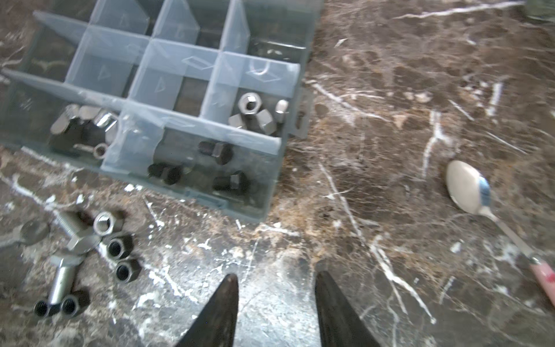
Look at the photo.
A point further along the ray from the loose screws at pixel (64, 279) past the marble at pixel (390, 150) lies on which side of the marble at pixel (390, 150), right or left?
right
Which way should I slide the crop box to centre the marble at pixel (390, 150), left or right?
right
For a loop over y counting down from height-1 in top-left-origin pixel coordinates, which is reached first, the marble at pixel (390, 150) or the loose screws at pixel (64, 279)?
the loose screws
